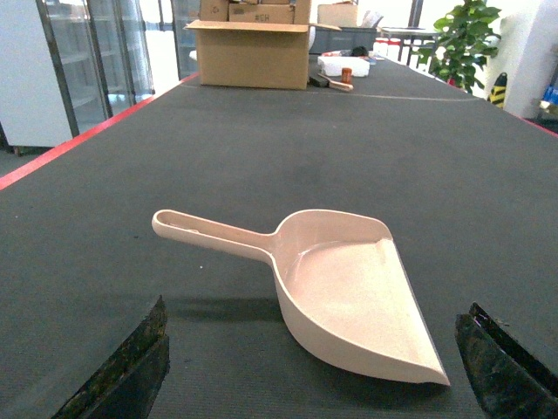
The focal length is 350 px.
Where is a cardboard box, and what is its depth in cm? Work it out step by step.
Position in the image: (256, 13)
Edges: (229, 12), (293, 14)
Apparent span = √((293 − 229)² + (14 − 12)²) = 64 px
Actual span ≈ 25.2 cm
Distance = focal length × actual span / apparent span = 350 × 25.2 / 64 = 137.8 cm
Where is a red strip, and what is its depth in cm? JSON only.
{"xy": [64, 147], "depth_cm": 77.4}
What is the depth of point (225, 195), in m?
0.62
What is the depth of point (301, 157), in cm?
78.6
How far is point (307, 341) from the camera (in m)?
0.32
